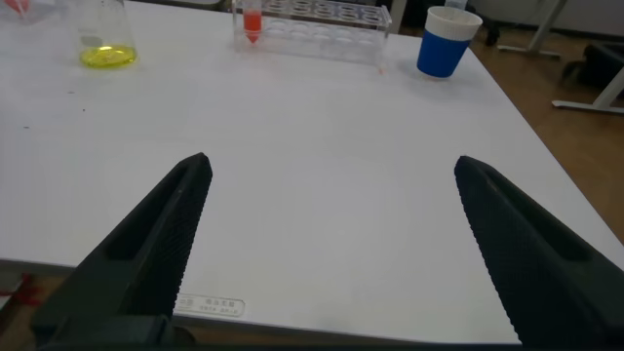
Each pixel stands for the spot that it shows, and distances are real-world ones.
The Euclidean distance from the spot at (291, 251) to the spot at (583, 207) measures 31.3 centimetres.
Between the spot at (291, 251) and the spot at (145, 21), the lens is nearest to the spot at (291, 251).
In the real scene, the spot at (31, 295) and the spot at (597, 175) are separated by 234.7 centimetres, point to point.
Straight-line distance, the spot at (114, 141) to the spot at (145, 21): 34.2 centimetres.
The distance from the camera to the spot at (31, 295) exceeds that to the spot at (114, 141) by 55.8 centimetres.
